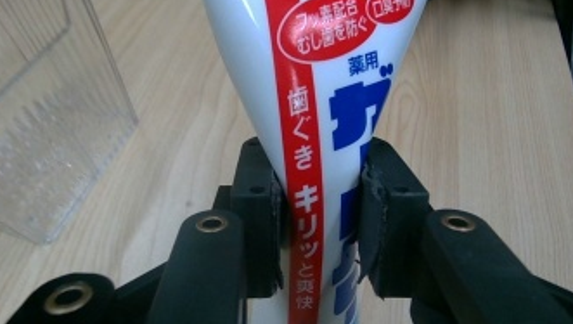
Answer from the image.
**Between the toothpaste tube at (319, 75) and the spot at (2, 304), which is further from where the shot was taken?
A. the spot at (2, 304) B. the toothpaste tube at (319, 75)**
A.

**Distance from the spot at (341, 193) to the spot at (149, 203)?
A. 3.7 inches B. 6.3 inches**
B.

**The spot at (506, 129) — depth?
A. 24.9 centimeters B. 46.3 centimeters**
A.

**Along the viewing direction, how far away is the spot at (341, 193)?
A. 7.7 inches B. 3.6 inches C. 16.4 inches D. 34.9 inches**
B.

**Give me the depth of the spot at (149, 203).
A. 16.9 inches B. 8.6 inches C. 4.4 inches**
B.

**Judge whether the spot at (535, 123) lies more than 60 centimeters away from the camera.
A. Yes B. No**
B.

